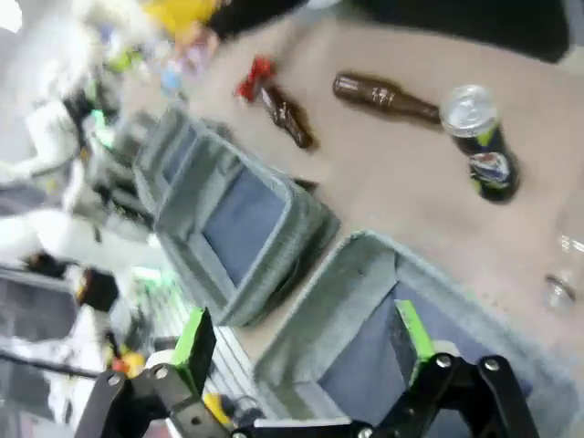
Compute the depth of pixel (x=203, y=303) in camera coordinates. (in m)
0.466 metres.

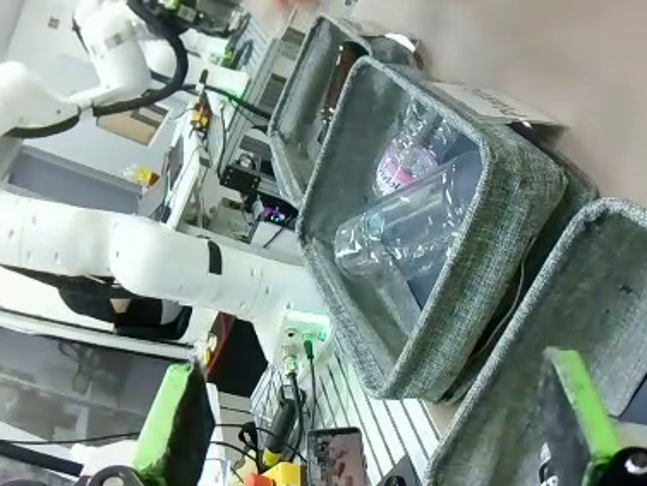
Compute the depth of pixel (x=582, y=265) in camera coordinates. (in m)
0.326 metres.

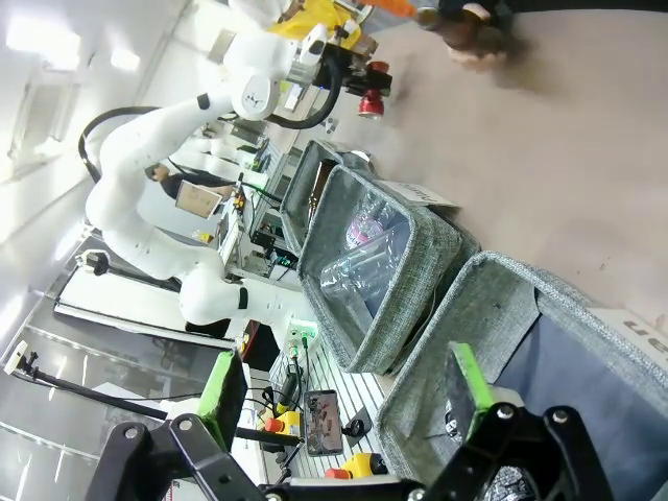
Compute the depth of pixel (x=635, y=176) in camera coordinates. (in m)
0.265 metres.

